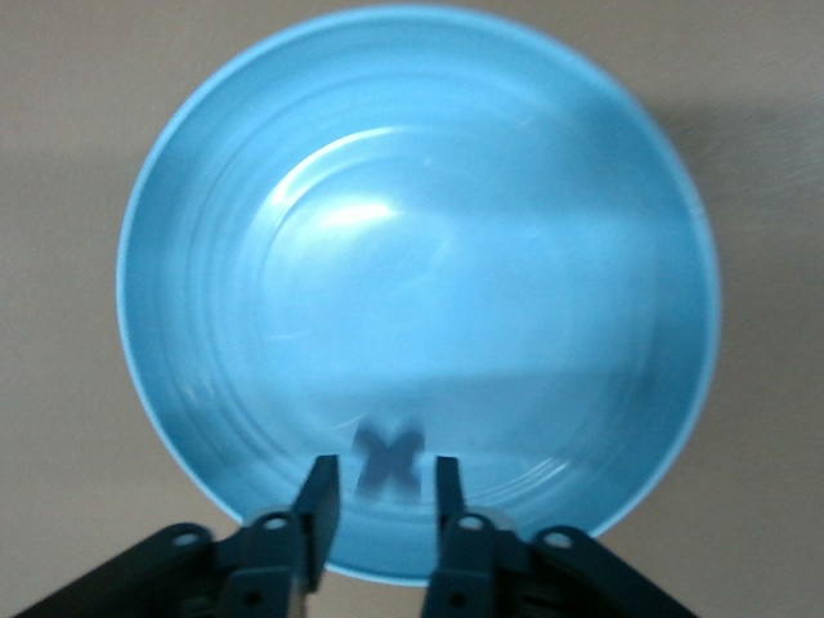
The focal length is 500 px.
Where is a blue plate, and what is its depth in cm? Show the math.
Position in the image: (195, 258)
Edge pixels: (130, 372), (701, 206)
Size in pixels = √((701 - 130)² + (372 - 206)²) = 595 px
Physical size ≈ 19.7 cm
Distance = focal length × physical size / size in pixels = 500 × 19.7 / 595 = 16.6 cm
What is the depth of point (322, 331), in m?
0.189
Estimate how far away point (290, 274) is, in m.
0.184
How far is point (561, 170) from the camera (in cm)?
15.7
